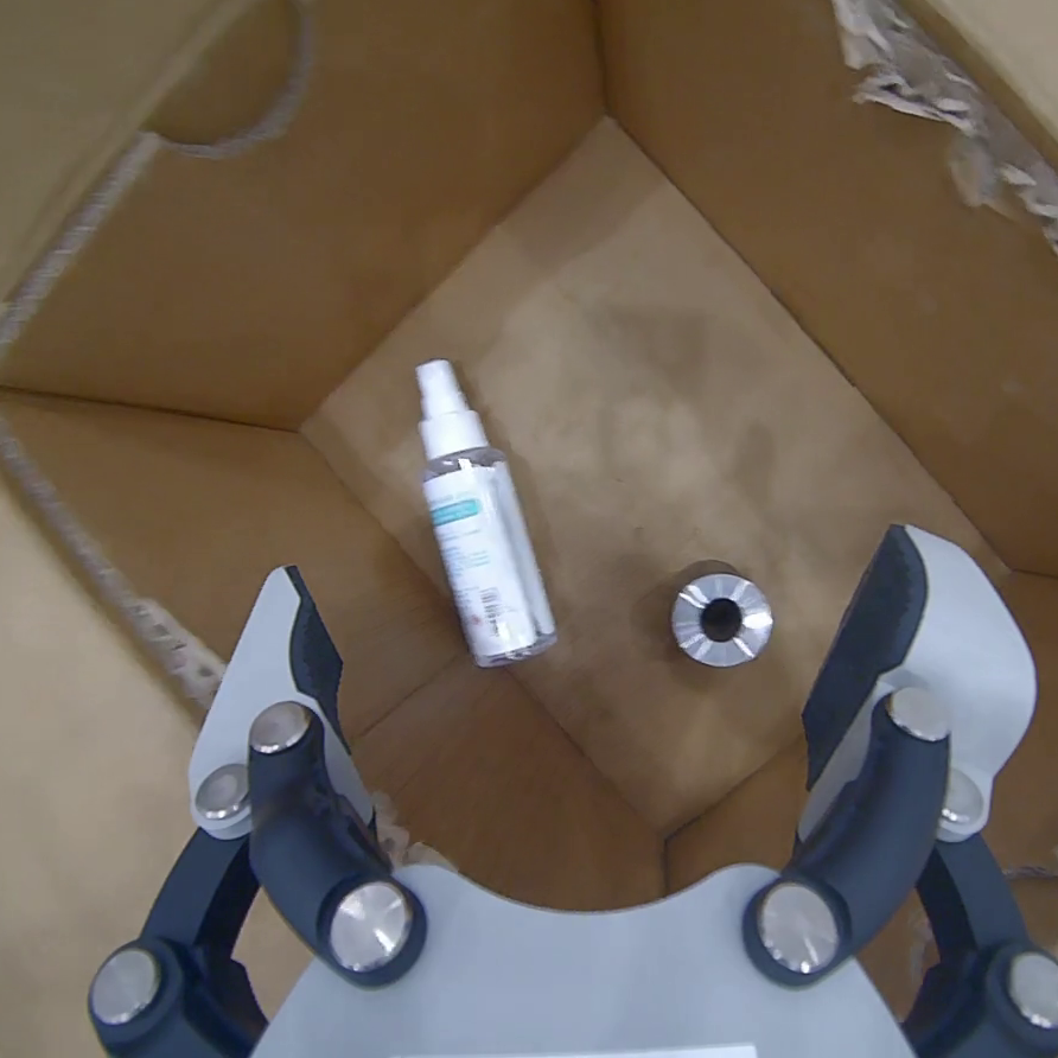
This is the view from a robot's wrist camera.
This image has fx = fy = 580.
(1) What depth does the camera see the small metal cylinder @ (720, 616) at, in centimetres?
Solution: 24cm
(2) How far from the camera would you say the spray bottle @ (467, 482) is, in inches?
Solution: 10in
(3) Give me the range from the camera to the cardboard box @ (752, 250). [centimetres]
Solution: 25cm
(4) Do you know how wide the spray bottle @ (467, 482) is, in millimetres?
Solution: 37mm
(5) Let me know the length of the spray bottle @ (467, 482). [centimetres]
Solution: 14cm
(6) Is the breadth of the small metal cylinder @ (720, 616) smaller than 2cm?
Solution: no
